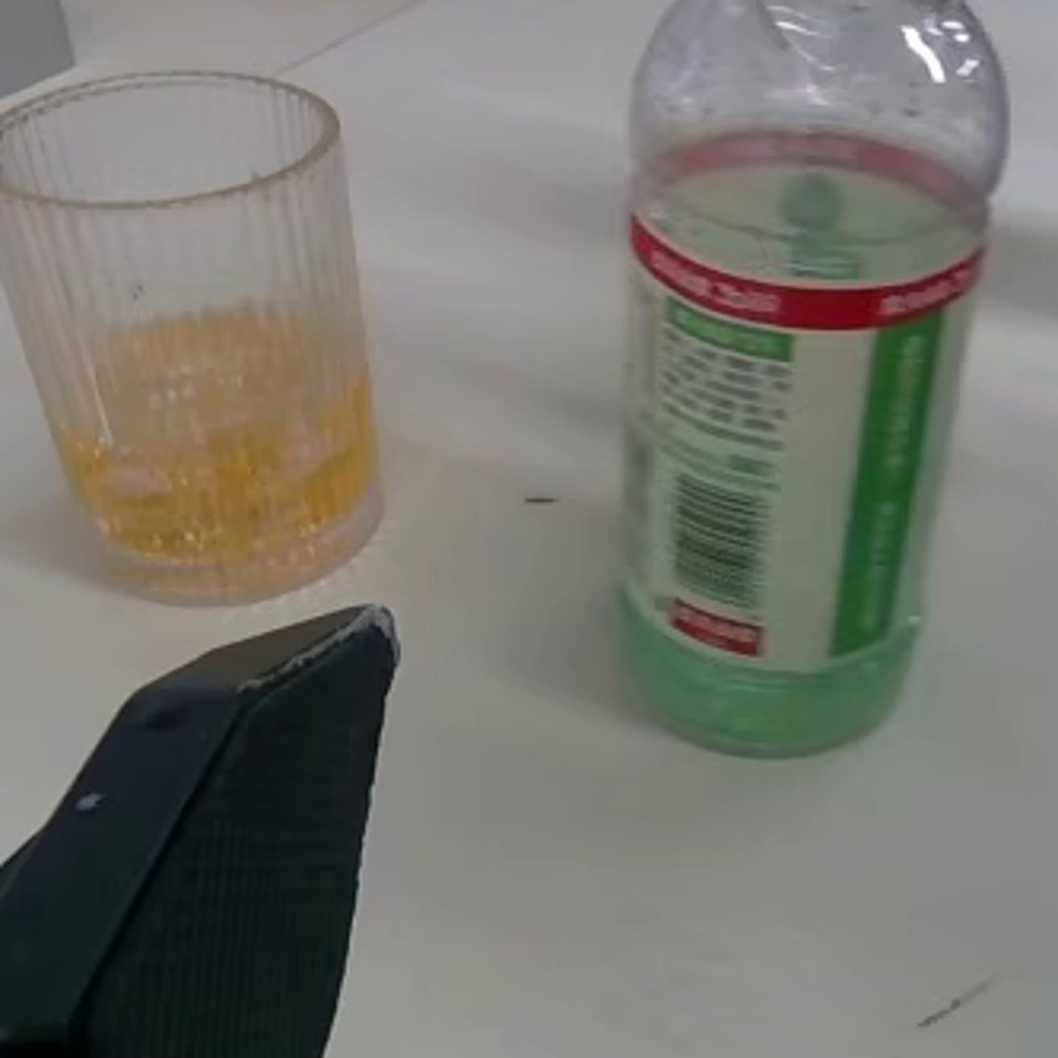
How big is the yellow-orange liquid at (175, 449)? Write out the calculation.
Actual size ≈ 6.4 cm
Edges: (58, 449), (376, 449)
Size in the image = 376 - 58 = 318 px
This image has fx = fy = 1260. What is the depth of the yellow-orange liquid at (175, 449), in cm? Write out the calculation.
Distance = focal length * actual size / size in the image = 1260 * 6.4 / 318 = 25.4 cm
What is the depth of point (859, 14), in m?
0.182
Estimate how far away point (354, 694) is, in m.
0.089
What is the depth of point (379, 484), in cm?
29.8
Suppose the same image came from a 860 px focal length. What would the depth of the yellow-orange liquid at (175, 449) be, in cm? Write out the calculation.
Distance = focal length * actual size / size in the image = 860 * 6.4 / 318 = 17.3 cm
